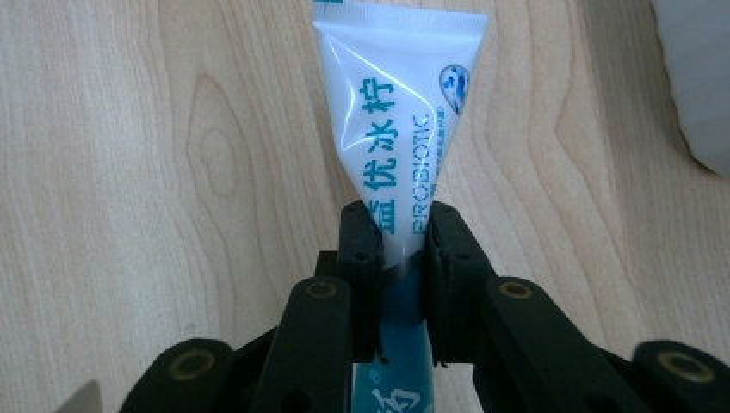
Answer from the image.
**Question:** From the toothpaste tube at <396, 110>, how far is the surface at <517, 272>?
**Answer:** 3.2 inches

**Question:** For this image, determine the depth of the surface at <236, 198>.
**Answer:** 5.2 inches

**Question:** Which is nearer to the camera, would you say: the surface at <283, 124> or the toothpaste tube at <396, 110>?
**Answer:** the toothpaste tube at <396, 110>

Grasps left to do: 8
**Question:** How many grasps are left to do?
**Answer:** There are 8 grasps left to do.

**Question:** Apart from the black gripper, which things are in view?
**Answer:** A white and teal squeeze tube, a pale wood-grain surface and part of a white object at the right edge are in view.

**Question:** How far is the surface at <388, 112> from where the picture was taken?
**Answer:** 3.1 inches

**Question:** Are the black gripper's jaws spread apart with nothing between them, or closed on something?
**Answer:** Closed on something

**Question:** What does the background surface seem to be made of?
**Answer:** It seems to be made of wood, or something with a wood-grain finish.

